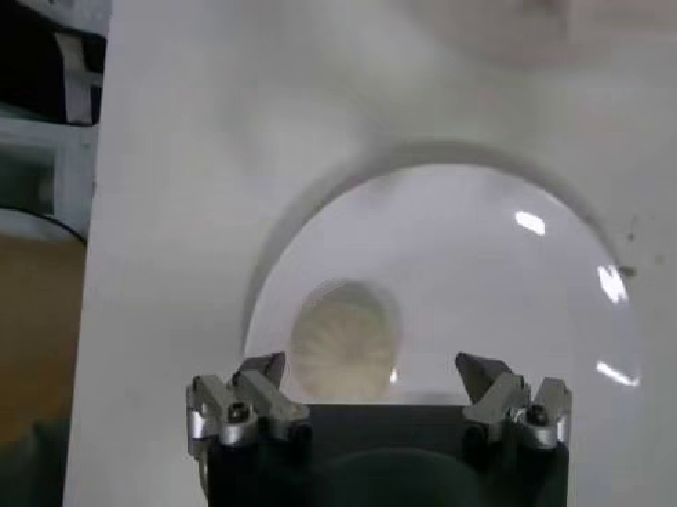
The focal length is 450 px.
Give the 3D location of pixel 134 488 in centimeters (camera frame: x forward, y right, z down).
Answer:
(35.7, -16.1, 18.5)

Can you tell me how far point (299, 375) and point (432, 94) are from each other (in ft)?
0.814

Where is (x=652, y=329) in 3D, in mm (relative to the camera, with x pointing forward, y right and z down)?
(381, 273, 66)

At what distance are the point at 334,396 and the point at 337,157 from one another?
185 millimetres

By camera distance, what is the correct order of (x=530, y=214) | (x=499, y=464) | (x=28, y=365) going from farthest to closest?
(x=28, y=365)
(x=530, y=214)
(x=499, y=464)

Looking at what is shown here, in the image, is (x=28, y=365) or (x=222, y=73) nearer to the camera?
(x=222, y=73)

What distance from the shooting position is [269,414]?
154mm

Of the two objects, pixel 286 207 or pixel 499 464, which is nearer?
pixel 499 464

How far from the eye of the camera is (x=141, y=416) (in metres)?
0.357

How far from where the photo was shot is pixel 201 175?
0.359m

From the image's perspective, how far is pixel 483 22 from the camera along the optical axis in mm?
370

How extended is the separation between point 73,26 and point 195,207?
705 mm

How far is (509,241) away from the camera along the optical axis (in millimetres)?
365

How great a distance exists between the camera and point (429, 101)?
14.51 inches

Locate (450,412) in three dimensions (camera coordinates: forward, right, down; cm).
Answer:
(16.2, 4.0, 5.8)

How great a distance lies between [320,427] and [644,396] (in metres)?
0.359

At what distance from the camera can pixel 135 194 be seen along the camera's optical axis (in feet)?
1.169

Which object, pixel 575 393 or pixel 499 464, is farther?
pixel 575 393

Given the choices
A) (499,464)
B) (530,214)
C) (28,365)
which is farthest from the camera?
(28,365)

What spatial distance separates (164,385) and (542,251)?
32.2cm

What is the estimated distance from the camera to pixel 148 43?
1.171 feet

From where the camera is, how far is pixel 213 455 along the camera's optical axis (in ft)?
0.462

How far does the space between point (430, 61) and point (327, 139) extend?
4.24 inches
